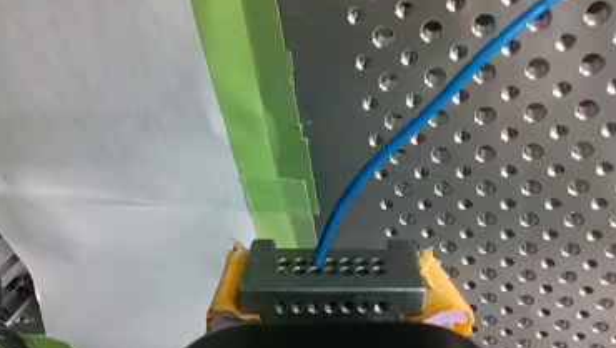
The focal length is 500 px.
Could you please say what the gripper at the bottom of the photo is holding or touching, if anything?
The gripper appears to be holding a dark grey block with rows of small holes.
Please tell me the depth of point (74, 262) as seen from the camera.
Around 407mm.
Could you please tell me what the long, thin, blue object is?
A blue cable or wire
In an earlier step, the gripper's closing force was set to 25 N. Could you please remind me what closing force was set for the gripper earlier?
The gripper's closing force was set to 25 N.
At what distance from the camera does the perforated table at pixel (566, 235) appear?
Around 249mm.
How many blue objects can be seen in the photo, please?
There is one blue object.
